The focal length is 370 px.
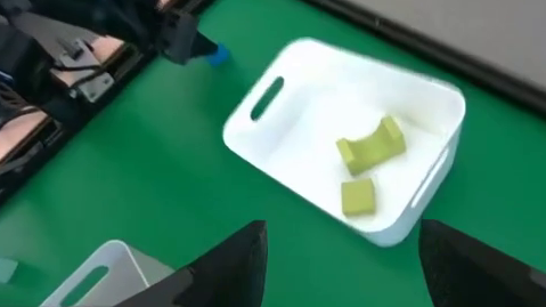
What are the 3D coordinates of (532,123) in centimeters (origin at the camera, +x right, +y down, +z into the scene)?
(23.4, -2.7, 31.2)

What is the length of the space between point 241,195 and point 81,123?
332 millimetres

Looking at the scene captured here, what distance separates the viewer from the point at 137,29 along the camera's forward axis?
426mm

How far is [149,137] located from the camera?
1.719ft

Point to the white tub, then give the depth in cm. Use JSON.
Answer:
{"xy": [280, 151], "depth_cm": 41.2}

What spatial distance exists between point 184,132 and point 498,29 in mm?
1214

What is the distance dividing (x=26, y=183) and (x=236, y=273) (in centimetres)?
63.9

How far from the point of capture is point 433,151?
339 millimetres

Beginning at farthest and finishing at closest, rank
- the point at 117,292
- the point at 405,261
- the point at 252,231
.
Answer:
1. the point at 117,292
2. the point at 405,261
3. the point at 252,231

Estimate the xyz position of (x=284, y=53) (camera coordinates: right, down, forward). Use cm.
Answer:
(1.3, -10.1, 37.8)

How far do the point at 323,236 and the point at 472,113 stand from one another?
18.7 centimetres

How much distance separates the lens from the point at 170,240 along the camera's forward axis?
1.402 ft

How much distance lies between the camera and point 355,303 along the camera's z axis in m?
0.307

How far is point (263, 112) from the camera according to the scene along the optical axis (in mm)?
412

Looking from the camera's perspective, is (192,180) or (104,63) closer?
(192,180)

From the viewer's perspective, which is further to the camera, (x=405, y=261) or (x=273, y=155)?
(x=273, y=155)

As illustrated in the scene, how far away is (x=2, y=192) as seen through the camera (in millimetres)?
586

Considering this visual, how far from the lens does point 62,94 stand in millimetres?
573
